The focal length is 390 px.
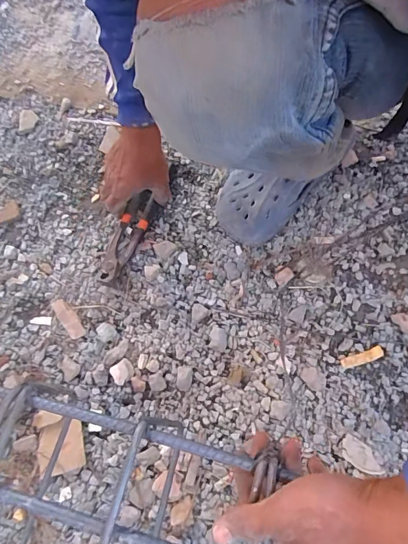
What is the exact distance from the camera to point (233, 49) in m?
0.200

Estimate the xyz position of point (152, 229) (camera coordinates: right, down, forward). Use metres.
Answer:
(-0.078, -0.066, 0.592)

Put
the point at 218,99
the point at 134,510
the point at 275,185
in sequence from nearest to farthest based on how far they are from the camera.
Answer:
the point at 218,99, the point at 134,510, the point at 275,185

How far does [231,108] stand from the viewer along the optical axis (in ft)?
0.734

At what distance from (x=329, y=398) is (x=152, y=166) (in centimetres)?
38.4

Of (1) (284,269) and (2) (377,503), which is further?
(1) (284,269)

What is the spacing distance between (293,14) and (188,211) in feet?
1.319

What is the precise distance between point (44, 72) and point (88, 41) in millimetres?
105

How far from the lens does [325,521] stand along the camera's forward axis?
239 millimetres

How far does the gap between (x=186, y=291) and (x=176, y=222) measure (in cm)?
11.4

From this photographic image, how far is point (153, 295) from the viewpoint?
0.546m

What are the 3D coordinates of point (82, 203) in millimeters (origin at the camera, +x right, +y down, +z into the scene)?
(-198, -111, 628)

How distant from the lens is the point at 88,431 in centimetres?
48.9

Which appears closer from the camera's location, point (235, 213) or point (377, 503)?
point (377, 503)

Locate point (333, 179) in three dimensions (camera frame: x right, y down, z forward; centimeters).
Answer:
(20.0, -14.2, 59.7)

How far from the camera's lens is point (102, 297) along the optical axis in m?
0.561

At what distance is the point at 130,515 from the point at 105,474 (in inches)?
2.11

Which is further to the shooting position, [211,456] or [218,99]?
[211,456]

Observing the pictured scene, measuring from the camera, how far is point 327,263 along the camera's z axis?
0.559 meters

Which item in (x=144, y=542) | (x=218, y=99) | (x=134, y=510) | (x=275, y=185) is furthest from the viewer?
(x=275, y=185)

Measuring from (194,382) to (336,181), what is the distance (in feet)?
1.206

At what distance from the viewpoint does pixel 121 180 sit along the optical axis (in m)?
0.524

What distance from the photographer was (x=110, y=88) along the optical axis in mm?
483
